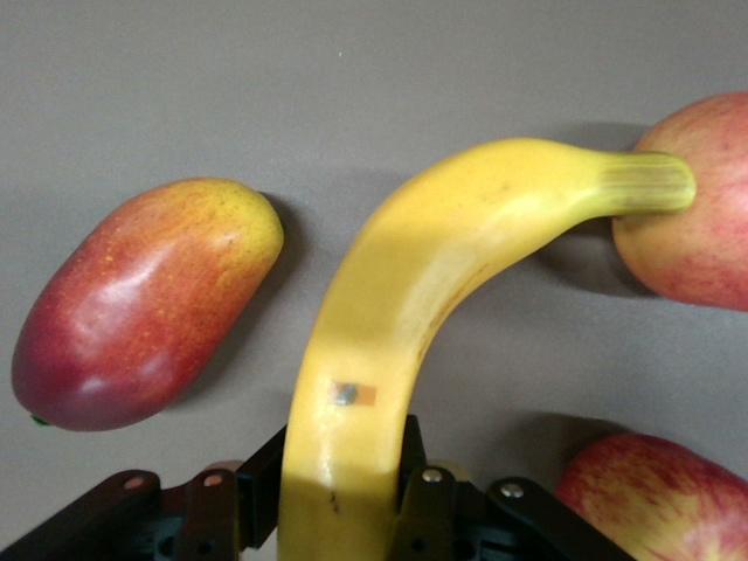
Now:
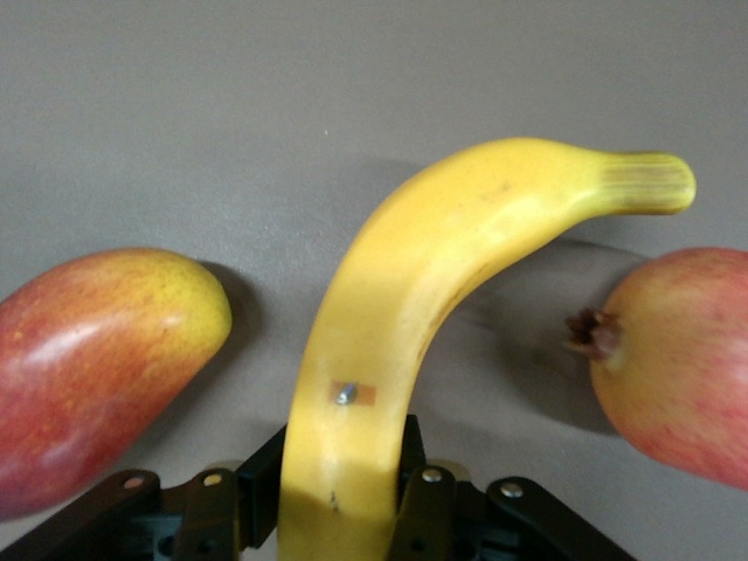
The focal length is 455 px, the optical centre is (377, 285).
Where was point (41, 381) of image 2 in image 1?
[136, 294]
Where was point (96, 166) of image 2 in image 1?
[135, 118]
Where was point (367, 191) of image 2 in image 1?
[387, 103]
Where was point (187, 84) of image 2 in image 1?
[205, 28]
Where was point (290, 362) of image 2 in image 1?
hidden
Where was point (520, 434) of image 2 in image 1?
[558, 306]
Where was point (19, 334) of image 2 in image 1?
[109, 258]
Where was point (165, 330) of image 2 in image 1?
[230, 240]
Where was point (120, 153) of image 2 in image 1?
[155, 103]
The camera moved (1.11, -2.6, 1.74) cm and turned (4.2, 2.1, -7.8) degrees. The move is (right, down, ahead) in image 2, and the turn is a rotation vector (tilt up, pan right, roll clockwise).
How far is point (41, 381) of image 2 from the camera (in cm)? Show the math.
In image 1: (136, 294)
Lens distortion: small
Corrected for the turn = (136, 294) rotated by (-4.2, -2.1, 7.8) degrees = (113, 293)
Parallax in y = 293 - 381 = -88 px
Pixels from centre = 293 - 285 = 8 px
Depth = (focal length * move down - pixels from centre * move ahead) / parallax = (455 * (-2.6) - 8 * 1.74) / (-88) = (-1183 - 13.92) / (-88) = -1196.92 / (-88) = 13.6 cm
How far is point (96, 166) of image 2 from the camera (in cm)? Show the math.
In image 1: (135, 118)
Lens distortion: small
Corrected for the turn = (135, 118) rotated by (-4.2, -2.1, 7.8) degrees = (143, 120)
Parallax in x = 143 - 96 = 47 px
Pixels from centre = 143 - 377 = -234 px
Depth = (focal length * move right - pixels from centre * move ahead) / parallax = (455 * 1.11 - (-234) * 1.74) / 47 = (505.05 - (-407.16)) / 47 = 912.21 / 47 = 19.4 cm
